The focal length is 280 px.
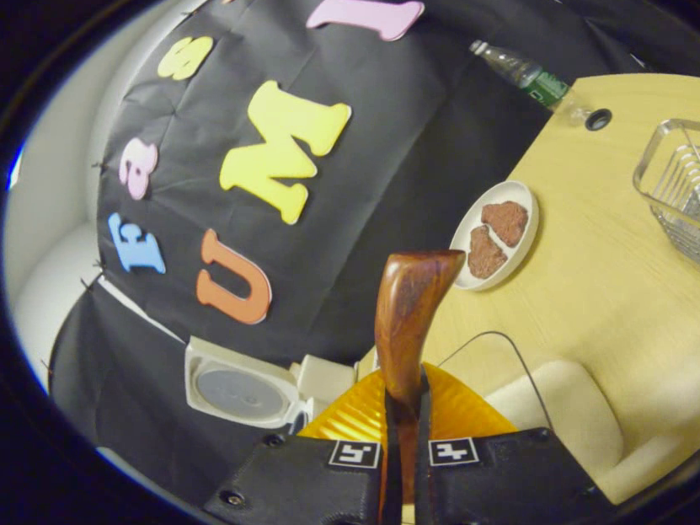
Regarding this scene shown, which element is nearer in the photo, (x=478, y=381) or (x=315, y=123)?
(x=478, y=381)

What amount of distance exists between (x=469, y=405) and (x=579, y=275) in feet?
0.77

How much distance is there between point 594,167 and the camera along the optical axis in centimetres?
22.9

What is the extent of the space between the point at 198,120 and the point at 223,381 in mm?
792

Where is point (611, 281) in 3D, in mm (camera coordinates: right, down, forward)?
(243, 22, 165)

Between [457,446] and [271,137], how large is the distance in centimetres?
74.6

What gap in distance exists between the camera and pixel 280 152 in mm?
633

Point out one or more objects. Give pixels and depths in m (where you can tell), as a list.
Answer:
- clear rice container [569, 405]
- green-labelled bottle [528, 77]: 0.245 m
- white plate [528, 229]: 0.296 m
- brown spoon [410, 313]: 0.093 m

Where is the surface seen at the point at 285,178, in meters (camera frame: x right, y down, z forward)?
(-0.176, -0.246, 0.666)

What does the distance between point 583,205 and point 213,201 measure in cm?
87.4

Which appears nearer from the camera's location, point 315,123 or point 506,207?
point 506,207

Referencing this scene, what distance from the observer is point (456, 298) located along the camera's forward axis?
1.463 ft

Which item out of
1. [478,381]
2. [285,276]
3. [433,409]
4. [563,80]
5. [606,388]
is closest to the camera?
[433,409]

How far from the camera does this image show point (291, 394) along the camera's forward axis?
439 mm

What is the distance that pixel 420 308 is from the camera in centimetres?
9.2

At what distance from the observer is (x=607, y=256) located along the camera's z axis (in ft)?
0.58

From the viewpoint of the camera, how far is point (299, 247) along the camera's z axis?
749mm

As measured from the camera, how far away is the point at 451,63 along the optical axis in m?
0.41
